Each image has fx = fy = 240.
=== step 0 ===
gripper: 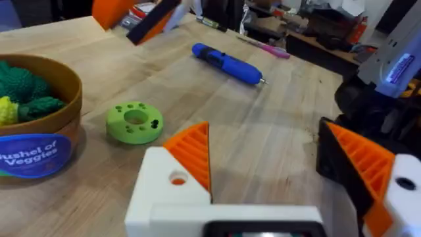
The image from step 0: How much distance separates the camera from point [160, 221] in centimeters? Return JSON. {"result_cm": 8.6}
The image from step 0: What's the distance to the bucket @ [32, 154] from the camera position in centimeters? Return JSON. {"result_cm": 24.6}
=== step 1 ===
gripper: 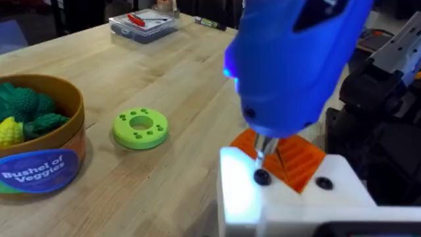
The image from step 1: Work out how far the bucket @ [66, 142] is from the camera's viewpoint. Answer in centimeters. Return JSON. {"result_cm": 26.0}
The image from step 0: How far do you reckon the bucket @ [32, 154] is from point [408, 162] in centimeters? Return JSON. {"result_cm": 30.7}
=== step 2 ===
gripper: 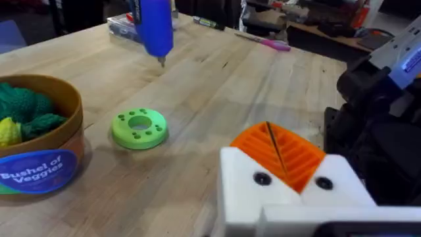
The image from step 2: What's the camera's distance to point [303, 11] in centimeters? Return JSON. {"result_cm": 186.4}
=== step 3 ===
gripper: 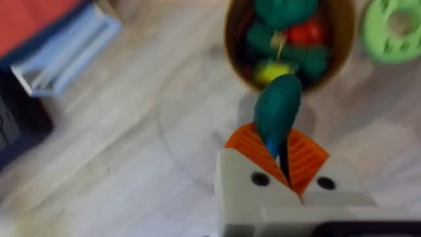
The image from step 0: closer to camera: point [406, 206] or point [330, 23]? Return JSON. {"result": "point [406, 206]"}
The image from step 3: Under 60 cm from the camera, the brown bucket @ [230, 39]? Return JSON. {"result": true}
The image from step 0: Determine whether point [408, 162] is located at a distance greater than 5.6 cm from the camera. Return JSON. {"result": true}
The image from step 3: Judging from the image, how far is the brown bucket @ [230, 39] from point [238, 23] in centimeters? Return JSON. {"result_cm": 3.3}
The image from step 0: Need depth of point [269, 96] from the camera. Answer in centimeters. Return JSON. {"result_cm": 60.9}
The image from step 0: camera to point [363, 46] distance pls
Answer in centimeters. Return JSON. {"result_cm": 190.0}
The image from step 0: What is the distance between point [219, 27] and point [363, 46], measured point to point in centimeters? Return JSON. {"result_cm": 156.3}
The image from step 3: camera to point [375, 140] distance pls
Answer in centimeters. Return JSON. {"result_cm": 34.4}
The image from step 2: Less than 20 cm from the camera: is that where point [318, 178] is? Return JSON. {"result": true}
